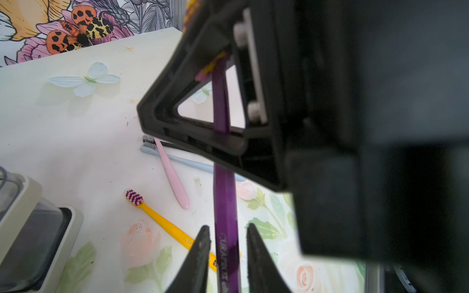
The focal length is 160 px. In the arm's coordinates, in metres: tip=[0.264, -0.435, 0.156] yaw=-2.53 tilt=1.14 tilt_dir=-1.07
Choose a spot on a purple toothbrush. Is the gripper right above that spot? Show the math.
Purple toothbrush: pixel (232, 274)
Where the gripper would land: (229, 234)
Offset right in the picture ≈ -0.002 m
Offset up in the picture ≈ -0.017 m
Picture right, in the arm's axes = (cos(yaw), sin(yaw)) = (cos(-2.53), sin(-2.53)) = (-0.819, -0.574)
Picture up, in the arm's axes = (-sin(yaw), cos(yaw)) = (0.574, -0.819)
Move = offset right × picture right + offset up × picture up = -0.002 × (-0.819, -0.574) + (-0.017) × (0.574, -0.819) = (-0.008, 0.015) m
Target = tip + move = (0.264, -0.435) + (-0.008, 0.015) = (0.256, -0.420) m
Distance to move = √((-0.008)² + 0.015²) = 0.017 m
Lined up (within 0.02 m)? 0.017 < 0.02, so yes
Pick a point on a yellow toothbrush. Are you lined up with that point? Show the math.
Yellow toothbrush: pixel (134, 197)
Where the gripper would land: (229, 234)
Offset right in the picture ≈ -0.100 m
Offset up in the picture ≈ 0.061 m
Picture right, in the arm's axes = (cos(yaw), sin(yaw)) = (cos(-2.53), sin(-2.53)) = (-0.819, -0.574)
Picture up, in the arm's axes = (-sin(yaw), cos(yaw)) = (0.574, -0.819)
Move = offset right × picture right + offset up × picture up = -0.100 × (-0.819, -0.574) + 0.061 × (0.574, -0.819) = (0.117, 0.007) m
Target = tip + move = (0.264, -0.435) + (0.117, 0.007) = (0.381, -0.428) m
Distance to move = √(0.117² + 0.007²) = 0.117 m
Lined up (within 0.02 m)? 0.117 ≥ 0.02, so no
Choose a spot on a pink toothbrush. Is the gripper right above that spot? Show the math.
Pink toothbrush: pixel (175, 181)
Where the gripper would land: (229, 234)
Offset right in the picture ≈ -0.054 m
Offset up in the picture ≈ 0.094 m
Picture right, in the arm's axes = (cos(yaw), sin(yaw)) = (cos(-2.53), sin(-2.53)) = (-0.819, -0.574)
Picture up, in the arm's axes = (-sin(yaw), cos(yaw)) = (0.574, -0.819)
Move = offset right × picture right + offset up × picture up = -0.054 × (-0.819, -0.574) + 0.094 × (0.574, -0.819) = (0.098, -0.046) m
Target = tip + move = (0.264, -0.435) + (0.098, -0.046) = (0.362, -0.481) m
Distance to move = √(0.098² + (-0.046)²) = 0.108 m
Lined up (within 0.02 m)? 0.108 ≥ 0.02, so no
